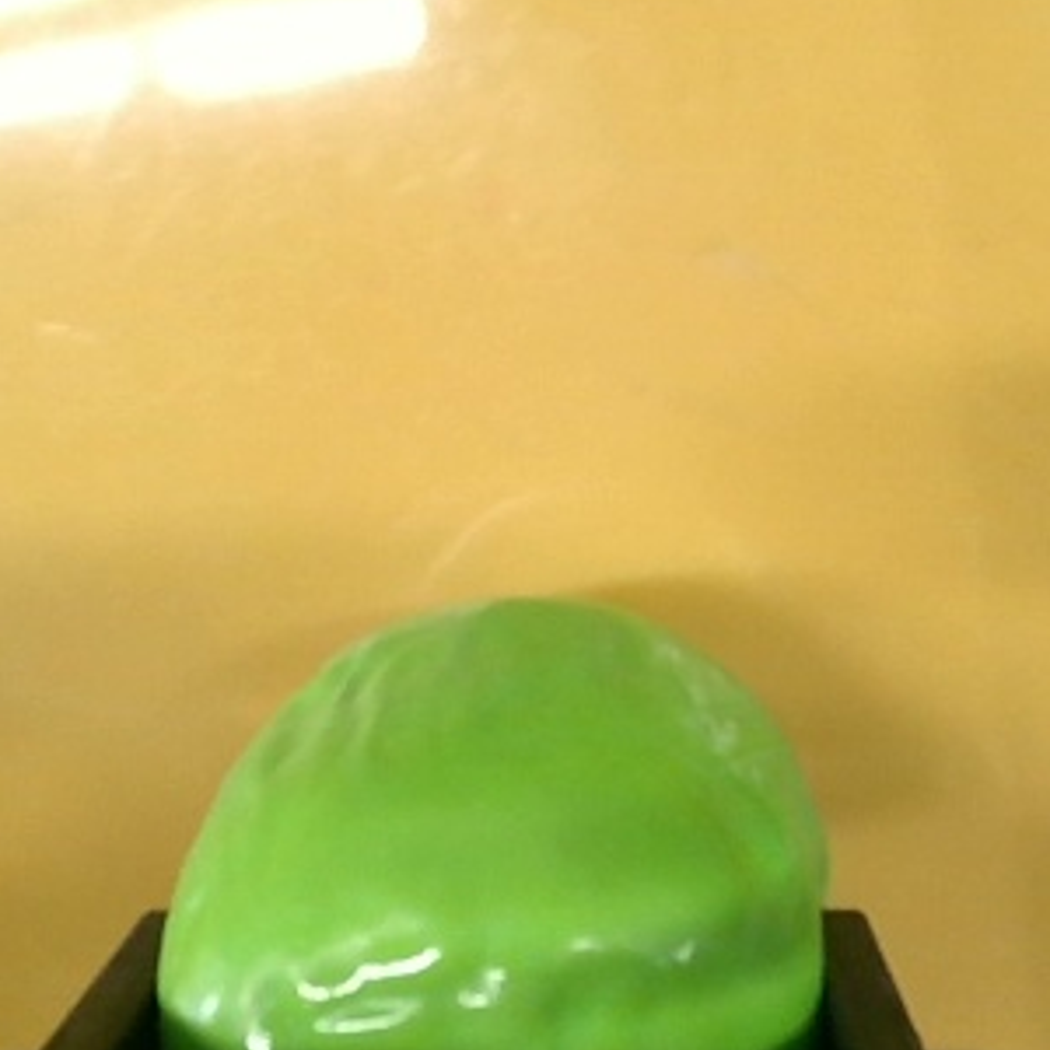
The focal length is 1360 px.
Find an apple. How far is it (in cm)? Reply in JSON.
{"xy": [491, 978], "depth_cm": 12.1}
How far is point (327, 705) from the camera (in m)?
0.14
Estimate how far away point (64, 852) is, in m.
0.21
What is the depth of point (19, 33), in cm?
18.3
